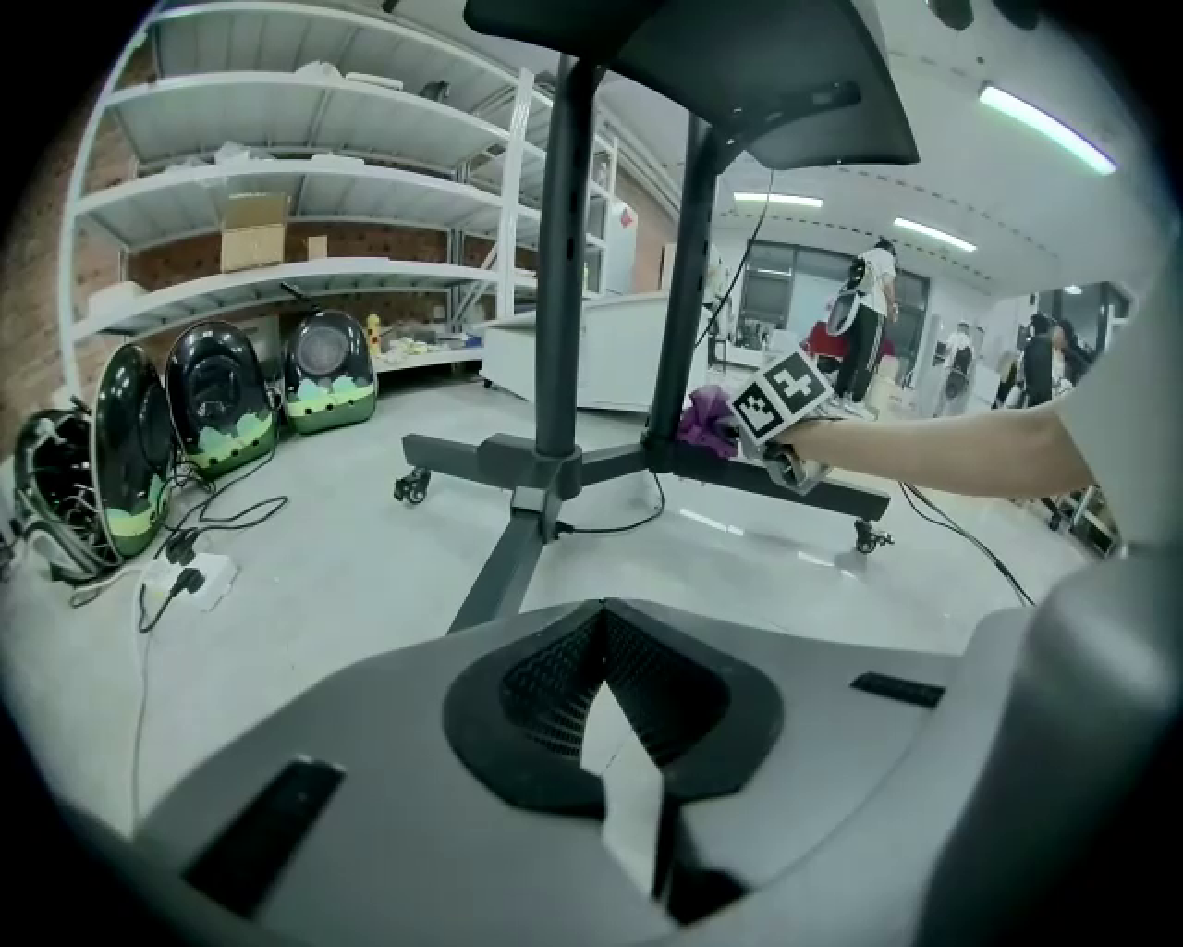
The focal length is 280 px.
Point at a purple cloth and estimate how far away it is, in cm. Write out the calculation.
Position in the image: (708, 426)
Opposite edges: (704, 446), (726, 393)
Size in pixels = √((726 - 704)² + (446 - 393)²) = 57 px
Actual size ≈ 9.0 cm
Depth = focal length · actual size / size in pixels = 280 · 9.0 / 57 = 44.2 cm
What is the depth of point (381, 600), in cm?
27.2
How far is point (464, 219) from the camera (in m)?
1.336
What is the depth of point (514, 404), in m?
1.113
